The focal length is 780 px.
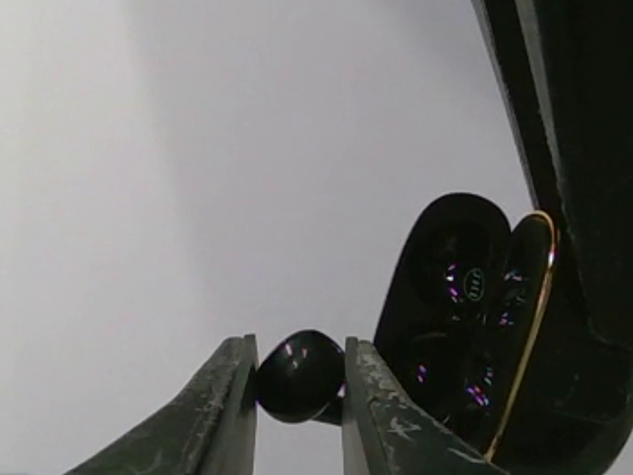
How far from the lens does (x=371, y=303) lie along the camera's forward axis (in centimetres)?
69.0

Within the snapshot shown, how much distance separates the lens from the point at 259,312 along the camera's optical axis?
0.686 m

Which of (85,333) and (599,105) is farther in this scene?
(85,333)

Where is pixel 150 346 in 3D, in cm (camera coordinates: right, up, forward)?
(-14.7, -9.6, 67.7)

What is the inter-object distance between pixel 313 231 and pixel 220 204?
8.9cm

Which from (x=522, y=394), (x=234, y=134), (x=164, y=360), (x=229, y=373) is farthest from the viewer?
(x=234, y=134)

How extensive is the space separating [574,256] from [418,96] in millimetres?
618

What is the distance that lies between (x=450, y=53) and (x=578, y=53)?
0.647m

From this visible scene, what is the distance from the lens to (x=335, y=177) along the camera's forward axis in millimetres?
713

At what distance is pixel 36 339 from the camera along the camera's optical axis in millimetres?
677

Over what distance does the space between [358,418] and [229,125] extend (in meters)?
0.641

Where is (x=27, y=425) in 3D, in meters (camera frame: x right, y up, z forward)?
(-0.250, -0.163, 0.660)

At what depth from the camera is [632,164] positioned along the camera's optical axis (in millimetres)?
124

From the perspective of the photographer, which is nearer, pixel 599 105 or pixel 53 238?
pixel 599 105

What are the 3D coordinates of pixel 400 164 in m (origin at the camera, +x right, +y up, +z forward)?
(0.077, 0.067, 0.717)

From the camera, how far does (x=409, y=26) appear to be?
74.6 centimetres

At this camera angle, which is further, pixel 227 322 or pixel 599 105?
pixel 227 322

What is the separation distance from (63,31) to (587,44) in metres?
0.705

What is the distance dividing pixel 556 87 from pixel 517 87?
0.031 m

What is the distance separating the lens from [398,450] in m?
0.089

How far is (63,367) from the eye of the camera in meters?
0.671

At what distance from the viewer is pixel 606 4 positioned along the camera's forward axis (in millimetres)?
115

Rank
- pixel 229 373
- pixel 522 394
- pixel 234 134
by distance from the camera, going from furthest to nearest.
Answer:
1. pixel 234 134
2. pixel 522 394
3. pixel 229 373
